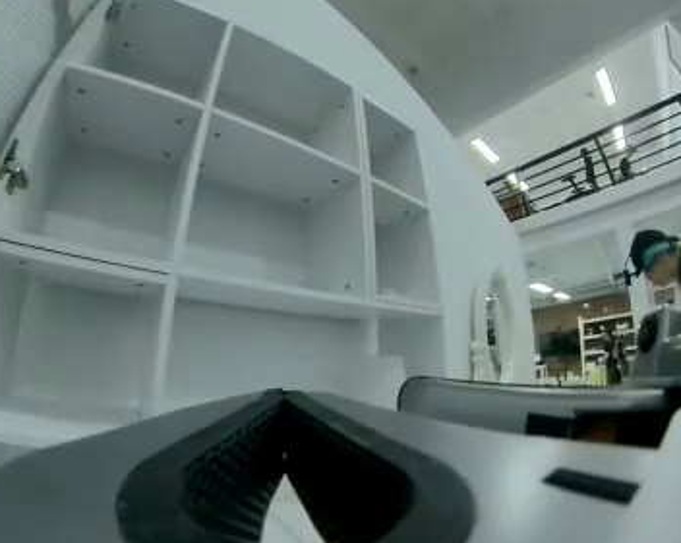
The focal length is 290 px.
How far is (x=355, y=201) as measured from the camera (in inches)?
27.68

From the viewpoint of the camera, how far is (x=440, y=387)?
0.375 ft

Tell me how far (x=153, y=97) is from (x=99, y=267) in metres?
0.324

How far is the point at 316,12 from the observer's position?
1.287 m

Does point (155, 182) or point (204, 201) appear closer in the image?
point (155, 182)

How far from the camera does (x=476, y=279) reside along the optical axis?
1.628 meters

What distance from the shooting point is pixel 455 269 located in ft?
4.780

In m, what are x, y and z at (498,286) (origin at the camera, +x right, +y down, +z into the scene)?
(0.955, 0.103, 1.729)

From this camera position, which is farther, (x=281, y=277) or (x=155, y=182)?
(x=281, y=277)

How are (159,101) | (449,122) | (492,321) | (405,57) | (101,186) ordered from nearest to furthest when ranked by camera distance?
1. (159,101)
2. (101,186)
3. (492,321)
4. (405,57)
5. (449,122)

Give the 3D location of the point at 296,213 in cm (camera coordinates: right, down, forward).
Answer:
(-12.7, -17.2, 84.6)

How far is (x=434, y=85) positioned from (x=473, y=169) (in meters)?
3.046

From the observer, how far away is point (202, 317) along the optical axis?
2.029 ft

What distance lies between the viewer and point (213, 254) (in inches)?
25.92

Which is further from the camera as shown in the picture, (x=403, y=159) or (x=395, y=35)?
(x=395, y=35)

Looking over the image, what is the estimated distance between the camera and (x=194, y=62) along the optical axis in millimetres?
612

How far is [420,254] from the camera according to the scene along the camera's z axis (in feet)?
2.878

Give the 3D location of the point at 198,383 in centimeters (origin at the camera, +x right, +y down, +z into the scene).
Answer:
(-30.7, 25.9, 58.5)

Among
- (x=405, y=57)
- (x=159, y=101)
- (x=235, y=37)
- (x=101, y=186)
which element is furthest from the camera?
(x=405, y=57)

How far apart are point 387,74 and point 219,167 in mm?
1502

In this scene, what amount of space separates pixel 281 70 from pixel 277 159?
311mm

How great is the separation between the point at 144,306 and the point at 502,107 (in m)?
5.817

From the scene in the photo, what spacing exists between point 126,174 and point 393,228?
2.608ft
